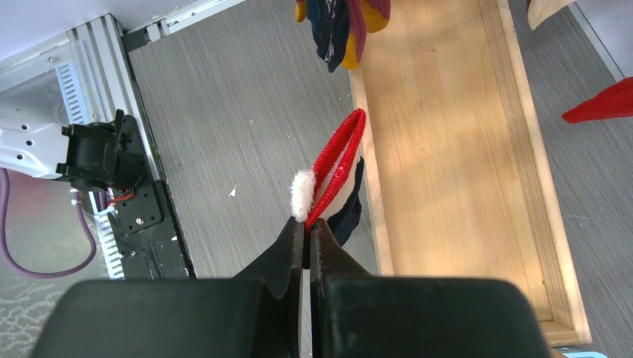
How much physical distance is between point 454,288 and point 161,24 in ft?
2.31

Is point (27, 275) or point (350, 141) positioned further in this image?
point (27, 275)

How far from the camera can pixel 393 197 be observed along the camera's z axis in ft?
1.59

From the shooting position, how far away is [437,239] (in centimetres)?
46.9

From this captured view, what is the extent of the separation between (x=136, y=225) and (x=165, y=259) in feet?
0.24

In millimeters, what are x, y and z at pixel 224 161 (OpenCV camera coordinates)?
(-145, -35, 530)

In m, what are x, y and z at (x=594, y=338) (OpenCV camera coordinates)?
(0.377, 0.209, 0.428)

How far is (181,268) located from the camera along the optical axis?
1.667ft

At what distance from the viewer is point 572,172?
1.525ft

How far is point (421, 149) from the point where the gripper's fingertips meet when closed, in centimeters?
38.7

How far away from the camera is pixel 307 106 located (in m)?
0.53

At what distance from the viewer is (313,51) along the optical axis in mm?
541

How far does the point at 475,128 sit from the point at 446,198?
0.12m

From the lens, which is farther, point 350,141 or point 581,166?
point 581,166

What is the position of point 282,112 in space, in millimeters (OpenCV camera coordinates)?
(-49, -115, 530)

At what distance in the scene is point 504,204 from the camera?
0.47 metres

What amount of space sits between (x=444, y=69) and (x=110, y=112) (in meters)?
0.57

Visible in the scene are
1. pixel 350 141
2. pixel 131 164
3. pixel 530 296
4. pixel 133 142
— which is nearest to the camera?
pixel 350 141

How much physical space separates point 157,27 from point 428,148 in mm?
532

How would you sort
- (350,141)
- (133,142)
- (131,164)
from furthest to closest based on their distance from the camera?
(133,142) → (131,164) → (350,141)

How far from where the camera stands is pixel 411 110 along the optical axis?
502 millimetres

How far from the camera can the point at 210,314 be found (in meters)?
0.03

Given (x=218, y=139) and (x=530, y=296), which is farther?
(x=218, y=139)

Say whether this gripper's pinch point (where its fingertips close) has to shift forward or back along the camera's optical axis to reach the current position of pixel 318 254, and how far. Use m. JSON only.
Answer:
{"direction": "back", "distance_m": 0.055}

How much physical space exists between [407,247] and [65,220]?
563 millimetres

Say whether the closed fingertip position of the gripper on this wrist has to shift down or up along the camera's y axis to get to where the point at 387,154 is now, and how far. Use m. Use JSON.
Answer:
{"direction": "up", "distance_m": 0.061}

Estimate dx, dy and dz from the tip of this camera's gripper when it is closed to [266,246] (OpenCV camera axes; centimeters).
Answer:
(-6.8, 8.0, 35.1)
